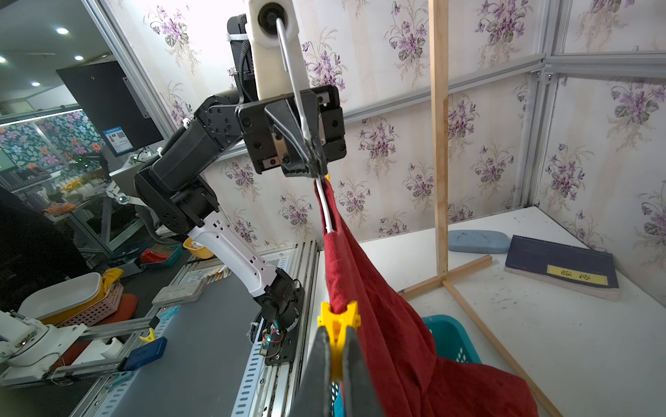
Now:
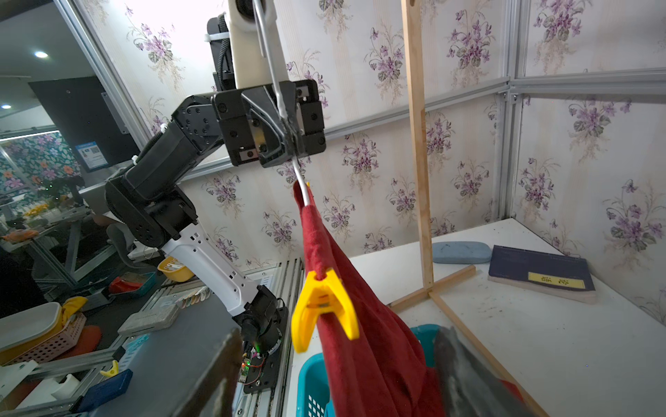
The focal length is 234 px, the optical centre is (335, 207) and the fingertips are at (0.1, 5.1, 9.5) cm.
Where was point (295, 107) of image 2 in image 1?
[317, 122]
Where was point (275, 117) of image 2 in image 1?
[299, 139]
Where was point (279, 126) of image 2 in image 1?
[304, 149]
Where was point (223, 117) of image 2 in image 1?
[247, 131]
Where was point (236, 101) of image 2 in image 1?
[259, 114]
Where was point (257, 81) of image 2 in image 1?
[278, 90]
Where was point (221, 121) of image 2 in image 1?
[245, 134]
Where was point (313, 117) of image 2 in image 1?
[334, 124]
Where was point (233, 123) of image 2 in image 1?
[257, 134]
